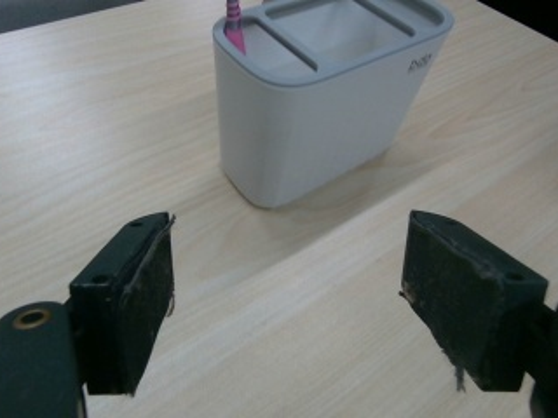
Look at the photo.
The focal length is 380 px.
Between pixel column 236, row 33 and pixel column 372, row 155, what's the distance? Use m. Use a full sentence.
The distance from pixel column 236, row 33 to pixel column 372, row 155 is 0.151 m.

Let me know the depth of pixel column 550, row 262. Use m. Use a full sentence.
Along the camera's viewing axis, pixel column 550, row 262 is 0.285 m out.

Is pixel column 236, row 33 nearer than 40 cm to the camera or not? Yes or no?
Yes.

